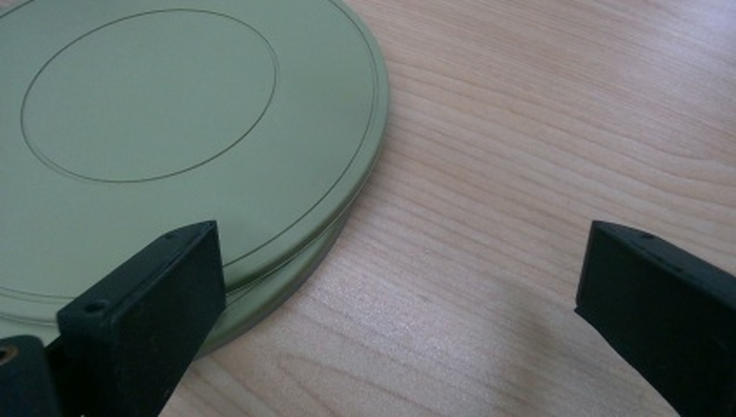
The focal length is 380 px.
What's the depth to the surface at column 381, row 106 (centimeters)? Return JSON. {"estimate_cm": 11.5}
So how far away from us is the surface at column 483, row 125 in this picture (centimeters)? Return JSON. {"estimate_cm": 14.2}
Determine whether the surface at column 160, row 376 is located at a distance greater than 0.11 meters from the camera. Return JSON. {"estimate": false}
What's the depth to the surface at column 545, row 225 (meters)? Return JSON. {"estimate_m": 0.122}
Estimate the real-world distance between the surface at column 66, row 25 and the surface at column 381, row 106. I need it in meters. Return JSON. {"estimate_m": 0.122}
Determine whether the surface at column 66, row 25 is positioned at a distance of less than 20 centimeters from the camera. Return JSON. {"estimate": true}
